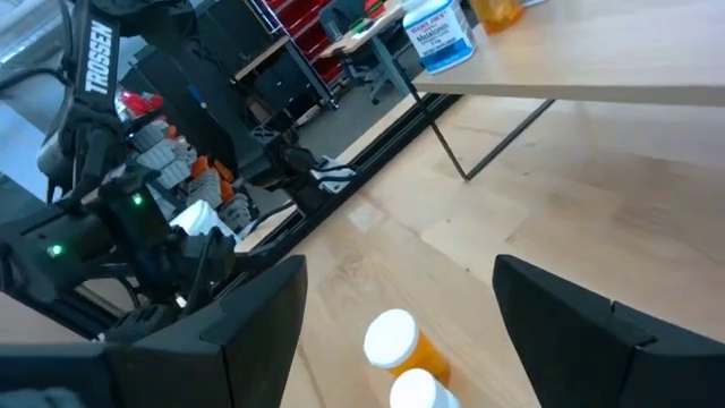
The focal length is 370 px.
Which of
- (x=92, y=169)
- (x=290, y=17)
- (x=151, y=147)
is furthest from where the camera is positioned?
(x=290, y=17)

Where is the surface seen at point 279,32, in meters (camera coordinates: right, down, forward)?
(-0.929, -1.886, 3.970)

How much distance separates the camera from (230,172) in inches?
148.71

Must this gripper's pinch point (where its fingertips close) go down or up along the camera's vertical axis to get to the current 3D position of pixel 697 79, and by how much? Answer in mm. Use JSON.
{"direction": "up", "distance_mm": 77}

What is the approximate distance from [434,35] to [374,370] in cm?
31.9

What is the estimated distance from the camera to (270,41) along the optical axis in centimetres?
395.9

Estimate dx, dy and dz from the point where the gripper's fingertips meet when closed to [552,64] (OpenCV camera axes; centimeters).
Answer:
(12.2, -11.9, 14.8)

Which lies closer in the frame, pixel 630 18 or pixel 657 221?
pixel 630 18

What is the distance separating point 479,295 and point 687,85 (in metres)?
0.22

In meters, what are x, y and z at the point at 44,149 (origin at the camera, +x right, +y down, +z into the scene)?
(-0.322, -0.057, 0.365)

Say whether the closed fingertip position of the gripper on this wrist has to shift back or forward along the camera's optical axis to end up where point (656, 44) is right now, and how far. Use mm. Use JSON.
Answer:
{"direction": "forward", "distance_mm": 96}

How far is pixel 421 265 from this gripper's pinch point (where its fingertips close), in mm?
306

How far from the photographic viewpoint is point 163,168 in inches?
91.39

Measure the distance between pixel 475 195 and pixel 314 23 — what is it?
4.11m

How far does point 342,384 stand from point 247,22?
14.290ft

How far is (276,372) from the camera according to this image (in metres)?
0.08

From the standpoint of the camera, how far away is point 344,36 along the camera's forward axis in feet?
8.45

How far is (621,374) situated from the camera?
0.06m

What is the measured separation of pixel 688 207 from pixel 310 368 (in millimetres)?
369

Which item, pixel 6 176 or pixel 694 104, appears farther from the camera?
pixel 6 176

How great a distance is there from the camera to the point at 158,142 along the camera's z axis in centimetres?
237.6

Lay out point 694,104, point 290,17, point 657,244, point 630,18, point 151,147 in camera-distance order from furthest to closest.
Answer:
point 290,17, point 151,147, point 657,244, point 630,18, point 694,104

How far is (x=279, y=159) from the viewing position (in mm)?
554

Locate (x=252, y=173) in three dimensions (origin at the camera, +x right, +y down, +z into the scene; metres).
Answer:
(-0.171, -0.048, 0.556)

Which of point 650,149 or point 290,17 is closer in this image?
point 650,149

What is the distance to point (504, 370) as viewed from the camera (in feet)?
0.90

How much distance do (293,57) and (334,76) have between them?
50.8cm
